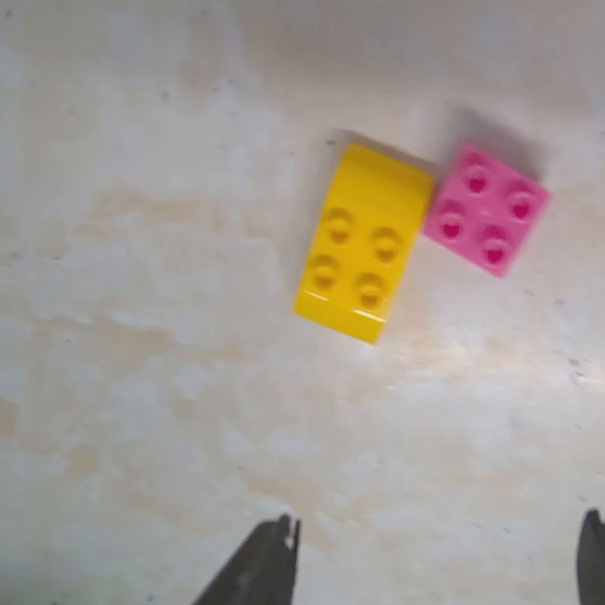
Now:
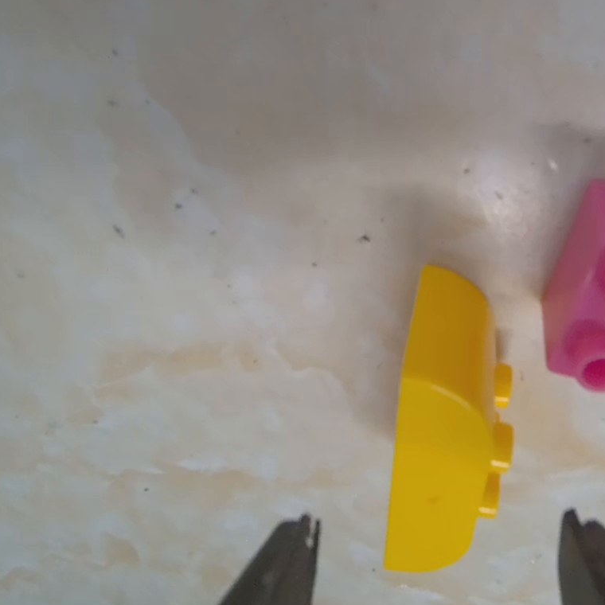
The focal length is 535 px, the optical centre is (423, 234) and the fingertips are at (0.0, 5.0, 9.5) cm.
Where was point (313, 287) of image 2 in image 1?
[285, 171]
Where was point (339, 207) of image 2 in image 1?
[321, 116]
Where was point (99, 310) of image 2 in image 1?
[117, 154]
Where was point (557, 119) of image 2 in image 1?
[455, 97]
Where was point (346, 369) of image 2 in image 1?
[285, 245]
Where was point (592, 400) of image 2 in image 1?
[445, 302]
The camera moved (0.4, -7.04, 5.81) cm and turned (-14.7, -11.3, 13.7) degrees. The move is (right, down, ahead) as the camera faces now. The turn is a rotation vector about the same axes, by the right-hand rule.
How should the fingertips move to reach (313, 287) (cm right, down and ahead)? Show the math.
Same point in image 1: (285, 171)
Lens distortion: small
Corrected for the turn = (285, 171) rotated by (14.7, 11.3, -13.7) degrees = (360, 54)
Disparity in y = 54 - 287 = -233 px
Pixels from centre = 54 - 234 = -180 px
Depth = (focal length · move down - pixels from centre · move ahead) / disparity = (535 · (-7.04) - (-180) · 5.81) / (-233) = (-3766.4 - (-1045.8)) / (-233) = -2720.6 / (-233) = 11.7 cm
Right of the camera = (x - centre x) · depth / focal length = (313 - 423) · 11.7 / 535 = -2.4 cm
Down from the camera = (y - centre y) · depth / focal length = (287 - 234) · 11.7 / 535 = 1.2 cm
From the fingertips = (right, down, depth) - fingertips = (-2.4, 1.2, 11.7) - (0.0, 5.0, 9.5) = (-2.4, -3.8, 2.2) cm
Between the fingers? no
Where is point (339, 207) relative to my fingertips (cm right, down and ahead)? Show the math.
Same point in image 1: (321, 116)
Lens distortion: small
Corrected for the turn = (321, 116) rotated by (14.7, 11.3, -13.7) degrees = (379, -17)
Disparity in y = -17 - 207 = -224 px
Pixels from centre = -17 - 234 = -251 px
Depth = (focal length · move down - pixels from centre · move ahead) / disparity = (535 · (-7.04) - (-251) · 5.81) / (-224) = (-3766.4 - (-1458.31)) / (-224) = -2308.09 / (-224) = 10.3 cm
Right of the camera = (x - centre x) · depth / focal length = (339 - 423) · 10.3 / 535 = -1.6 cm
Down from the camera = (y - centre y) · depth / focal length = (207 - 234) · 10.3 / 535 = -0.5 cm
From the fingertips = (right, down, depth) - fingertips = (-1.6, -0.5, 10.3) - (0.0, 5.0, 9.5) = (-1.6, -5.5, 0.8) cm
Between the fingers? no
